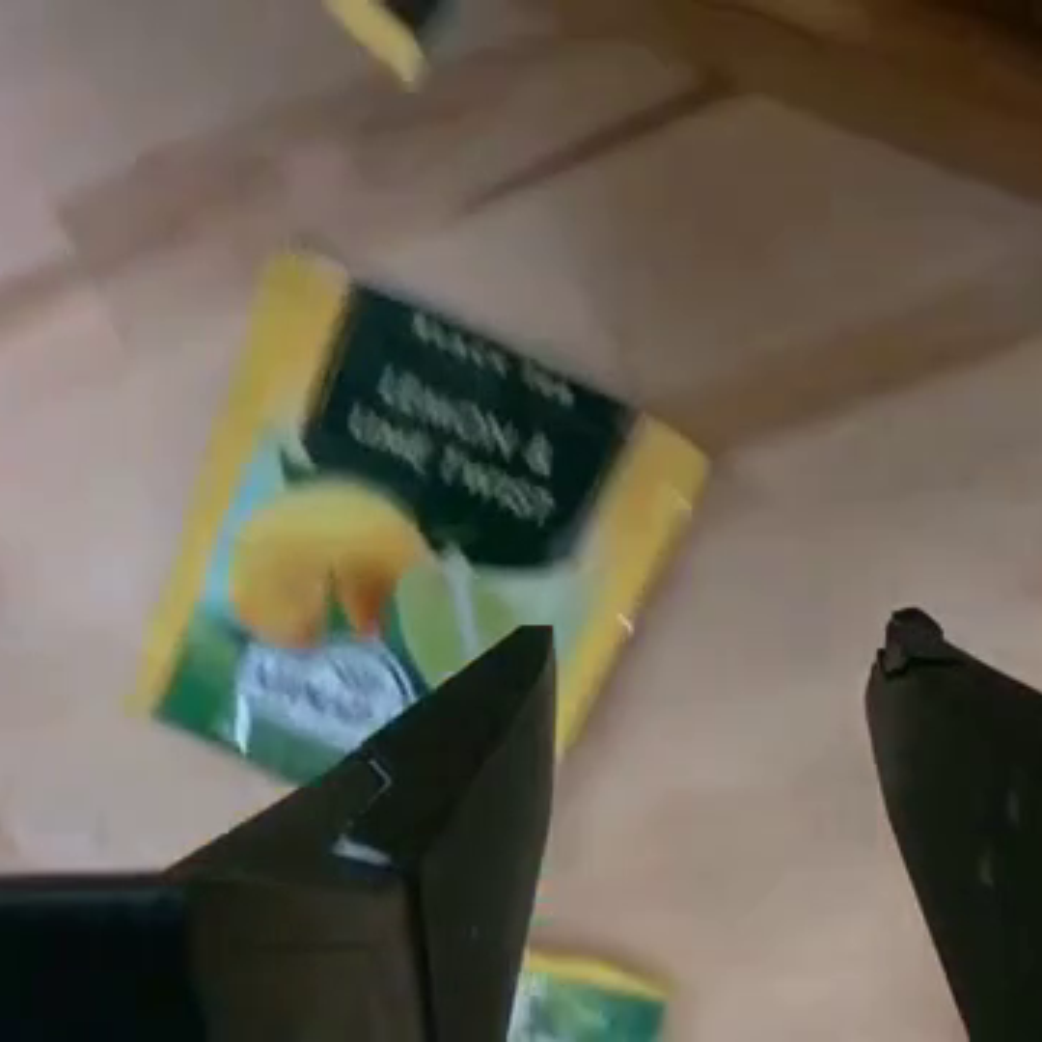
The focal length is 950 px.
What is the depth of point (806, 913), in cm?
15.7
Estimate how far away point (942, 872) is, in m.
0.088
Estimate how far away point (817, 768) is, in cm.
14.8
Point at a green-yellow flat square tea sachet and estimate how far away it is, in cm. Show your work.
Location: (418, 522)
Edges: (202, 472), (614, 662)
Size in the image = √((614 - 202)² + (662 - 472)²) = 454 px
True size ≈ 6.7 cm
Distance from the camera = focal length · true size / size in the image = 950 · 6.7 / 454 = 14.0 cm
